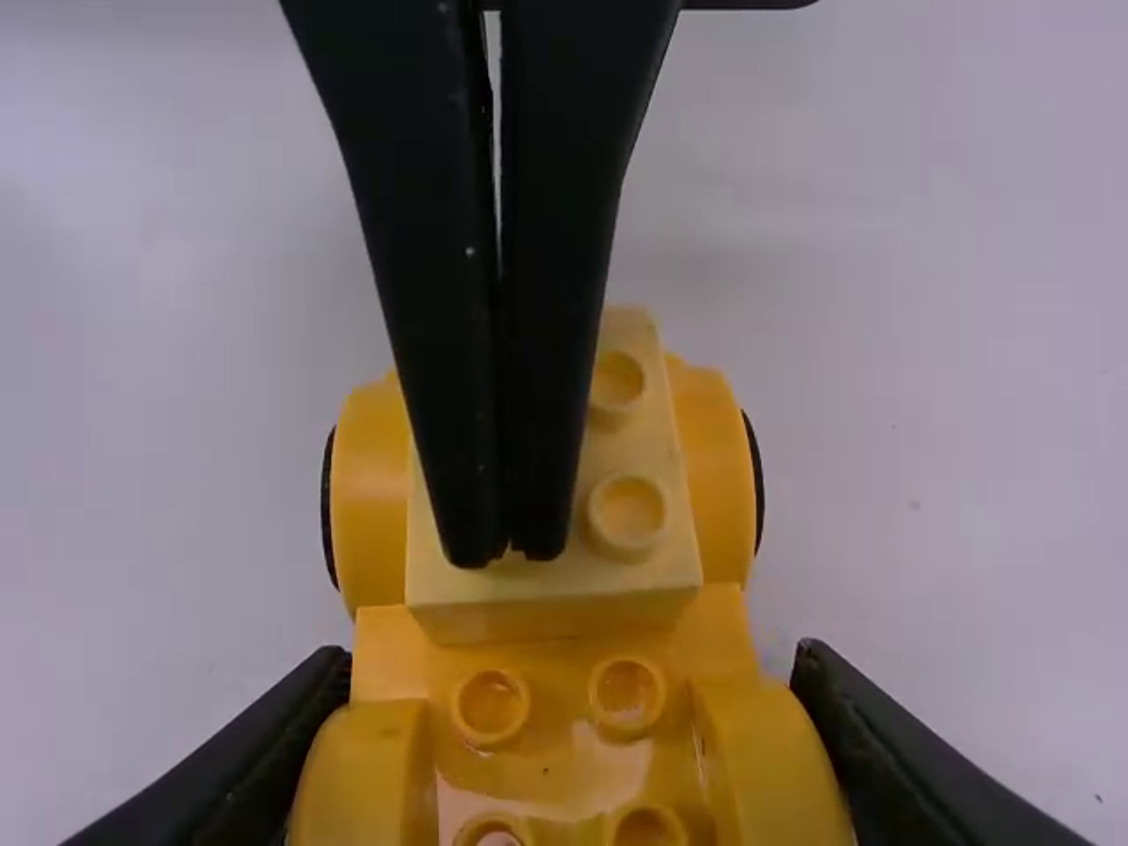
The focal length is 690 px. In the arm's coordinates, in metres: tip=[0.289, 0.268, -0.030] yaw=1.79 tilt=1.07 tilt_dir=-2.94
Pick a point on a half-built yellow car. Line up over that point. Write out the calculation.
Half-built yellow car: pixel (550, 776)
Where the gripper would land: (571, 684)
Error right in the image ≈ -0.002 m
Error up in the image ≈ -0.013 m
Image right, in the arm's axes = (cos(yaw), sin(yaw)) = (cos(1.79), sin(1.79)) = (-0.217, 0.976)
Image up, in the arm's axes = (-sin(yaw), cos(yaw)) = (-0.976, -0.217)
Move = error right · image right + error up · image up = -0.002 · (-0.217, 0.976) + (-0.013) · (-0.976, -0.217) = (0.013, 0.001) m
New position = tip + move = (0.289, 0.268) + (0.013, 0.001) = (0.302, 0.269) m
Distance to move = √(0.013² + 0.001²) = 0.013 m
Lined up already (within 0.02 m)? 0.013 < 0.02, so yes
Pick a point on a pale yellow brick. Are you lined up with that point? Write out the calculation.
Pale yellow brick: pixel (600, 573)
Where the gripper would land: (571, 684)
Error right in the image ≈ 0.003 m
Error up in the image ≈ 0.004 m
Image right, in the arm's axes = (cos(yaw), sin(yaw)) = (cos(1.79), sin(1.79)) = (-0.217, 0.976)
Image up, in the arm's axes = (-sin(yaw), cos(yaw)) = (-0.976, -0.217)
Move = error right · image right + error up · image up = 0.003 · (-0.217, 0.976) + 0.004 · (-0.976, -0.217) = (-0.005, 0.002) m
New position = tip + move = (0.289, 0.268) + (-0.005, 0.002) = (0.284, 0.270) m
Distance to move = √((-0.005)² + 0.002²) = 0.005 m
Lined up (within 0.02 m)? 0.005 < 0.02, so yes
